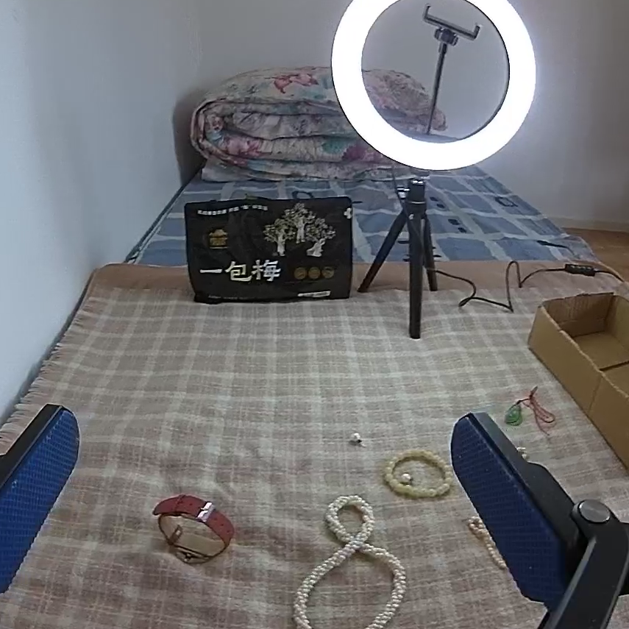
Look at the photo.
(1) Which way would a fan aimed from the tiny loose bead at x=357, y=439 at the red-strapped watch push the air, left or right as seen by the camera? Format: JSON
Solution: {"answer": "left"}
(2) Is the statement that the red-strapped watch outsizes the black printed bag at x=268, y=250 in real life untrue? Format: JSON
Solution: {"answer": "yes"}
(3) Shifting the tiny loose bead at x=357, y=439 which way, right or left in the camera view, would widen the horizontal gap between it and the red-strapped watch? Format: JSON
Solution: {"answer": "right"}
(4) When adding a border on one side to centre the cardboard box at x=627, y=379, which side gets the border, right or left? Format: JSON
Solution: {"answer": "right"}
(5) If x were measured leftward from the right edge, which of the cardboard box at x=627, y=379 and the image centre would have the higher x, the object or the centre? Format: JSON
Solution: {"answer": "the centre"}
(6) Would recording the width of the black printed bag at x=268, y=250 in place of the width of the red-strapped watch overestimate or underestimate the true width of the red-strapped watch? Format: JSON
Solution: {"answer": "overestimate"}
